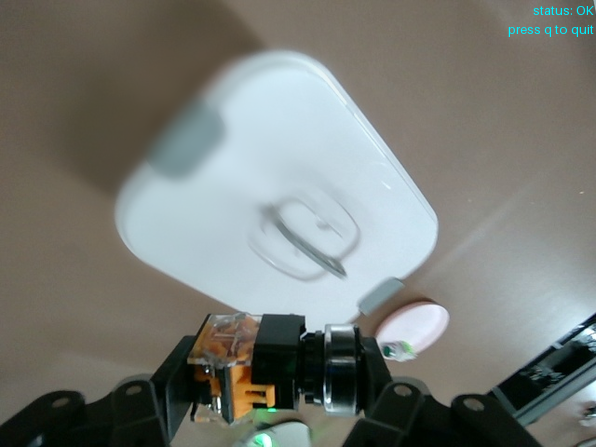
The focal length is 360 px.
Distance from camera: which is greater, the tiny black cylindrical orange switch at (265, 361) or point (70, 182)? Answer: point (70, 182)
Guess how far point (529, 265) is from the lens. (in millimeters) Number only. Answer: 838
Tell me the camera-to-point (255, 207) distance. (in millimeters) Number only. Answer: 335
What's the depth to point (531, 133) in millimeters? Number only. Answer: 597
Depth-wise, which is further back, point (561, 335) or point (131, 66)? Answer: point (561, 335)
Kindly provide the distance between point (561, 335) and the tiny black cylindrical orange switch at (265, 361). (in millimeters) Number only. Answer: 1353
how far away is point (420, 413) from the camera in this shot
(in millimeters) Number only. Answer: 104
